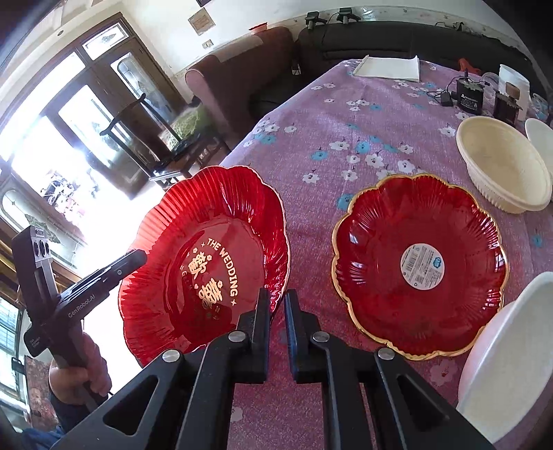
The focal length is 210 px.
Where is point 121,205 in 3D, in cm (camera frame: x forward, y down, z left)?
(249.7, -49.5, 222.4)

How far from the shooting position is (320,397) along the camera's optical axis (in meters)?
0.127

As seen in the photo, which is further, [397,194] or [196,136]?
[196,136]

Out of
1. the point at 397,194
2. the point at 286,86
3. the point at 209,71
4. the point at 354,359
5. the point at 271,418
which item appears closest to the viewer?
the point at 354,359

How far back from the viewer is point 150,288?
196 mm

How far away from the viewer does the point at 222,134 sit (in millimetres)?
1311

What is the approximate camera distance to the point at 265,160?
0.298m

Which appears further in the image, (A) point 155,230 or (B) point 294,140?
(B) point 294,140

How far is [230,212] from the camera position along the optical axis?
0.681 ft

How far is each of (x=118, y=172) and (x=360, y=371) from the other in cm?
318.9

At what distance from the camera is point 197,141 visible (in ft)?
3.885

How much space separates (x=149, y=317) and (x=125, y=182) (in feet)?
9.909

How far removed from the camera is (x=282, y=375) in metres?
0.148

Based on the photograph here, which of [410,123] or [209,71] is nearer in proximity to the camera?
[410,123]

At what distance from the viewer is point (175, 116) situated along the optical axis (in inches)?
102.98

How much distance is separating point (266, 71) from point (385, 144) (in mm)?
1422

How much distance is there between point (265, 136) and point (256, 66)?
4.125 ft

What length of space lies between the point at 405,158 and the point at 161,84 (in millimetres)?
3439

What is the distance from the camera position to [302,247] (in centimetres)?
20.6

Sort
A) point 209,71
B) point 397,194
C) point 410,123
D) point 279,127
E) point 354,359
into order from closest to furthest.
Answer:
point 354,359, point 397,194, point 410,123, point 279,127, point 209,71

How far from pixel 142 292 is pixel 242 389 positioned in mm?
141

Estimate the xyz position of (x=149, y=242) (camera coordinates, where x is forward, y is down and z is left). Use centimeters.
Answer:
(21.0, 0.4, 13.9)

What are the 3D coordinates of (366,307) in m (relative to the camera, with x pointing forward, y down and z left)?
(0.152, 0.054, -0.074)
